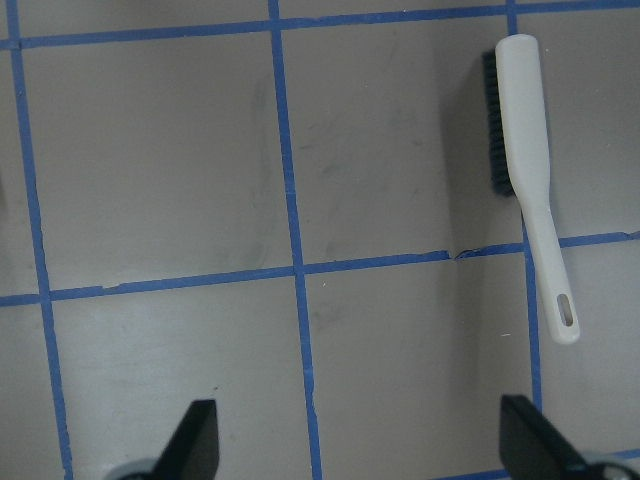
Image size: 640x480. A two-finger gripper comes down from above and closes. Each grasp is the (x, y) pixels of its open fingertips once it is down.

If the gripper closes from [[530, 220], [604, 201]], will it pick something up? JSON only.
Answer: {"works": false, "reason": "finger_hits_object"}

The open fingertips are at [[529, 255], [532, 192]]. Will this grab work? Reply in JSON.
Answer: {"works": false, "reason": "too_narrow"}

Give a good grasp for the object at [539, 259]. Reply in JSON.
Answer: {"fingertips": [[485, 201], [557, 179]]}

